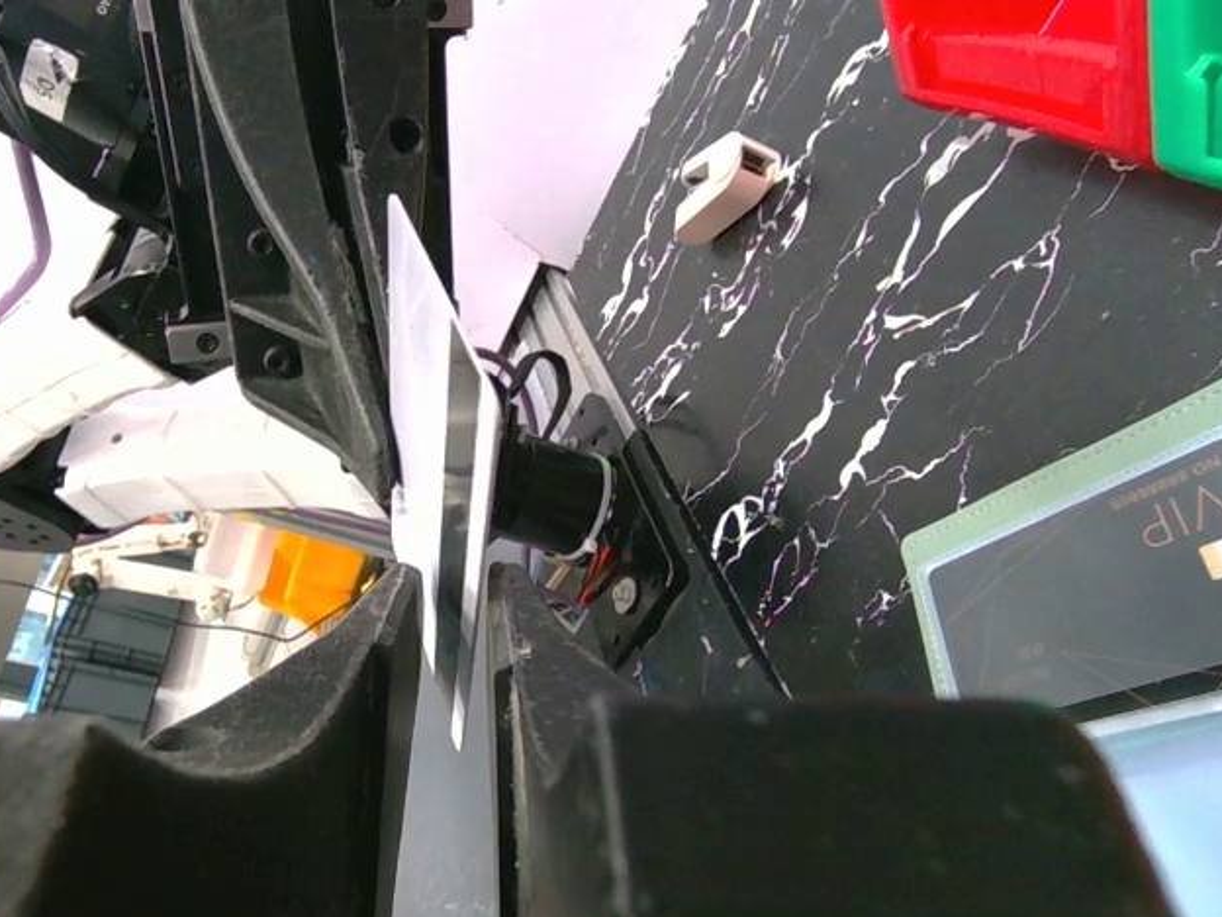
The small whitish clip is approximately 61 millimeters in width.
From the lens, the dark VIP card is about 203 millimeters away.
From the lens, the small whitish clip is about 431 millimeters away.
The dark VIP card at pixel column 1148, row 569 and the small whitish clip at pixel column 729, row 181 are 289 millimeters apart.
